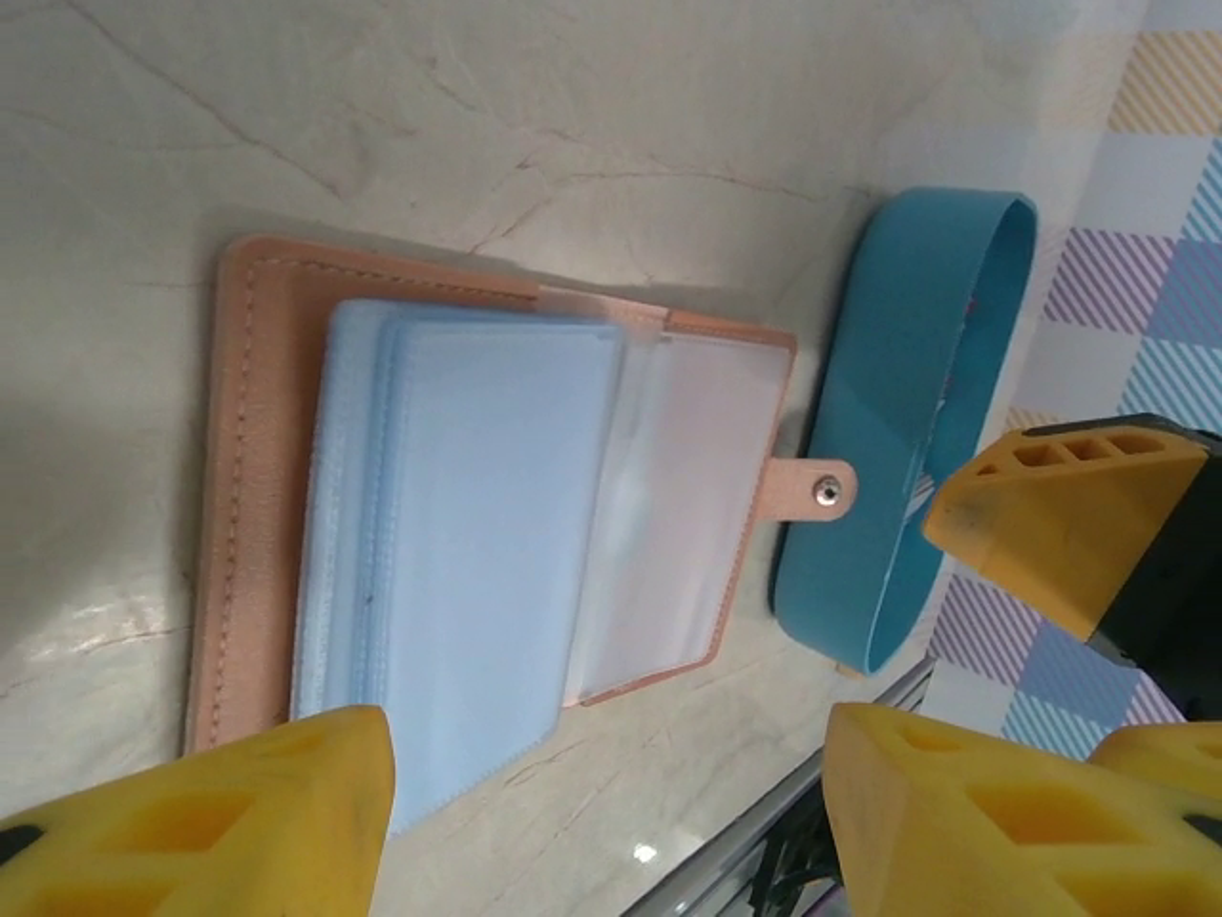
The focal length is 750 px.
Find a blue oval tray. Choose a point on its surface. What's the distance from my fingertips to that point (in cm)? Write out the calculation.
Where the fingertips would meet: at (606, 744), depth ~ 9.3 cm
Blue oval tray: at (940, 268), depth ~ 24.3 cm
Forward = object depth - fingertip depth = 24.3 - 9.3 = 15.0 cm
Right of the fingertips ~ 11.0 cm
Down from the fingertips ~ -9.8 cm
Total distance = sqrt(forward**2 + right**2 + down**2) = sqrt(15.0**2 + 11.0**2 + (-9.8)**2) = 21.0 cm
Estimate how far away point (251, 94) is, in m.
0.095
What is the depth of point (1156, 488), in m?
0.177
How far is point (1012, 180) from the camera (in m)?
0.425
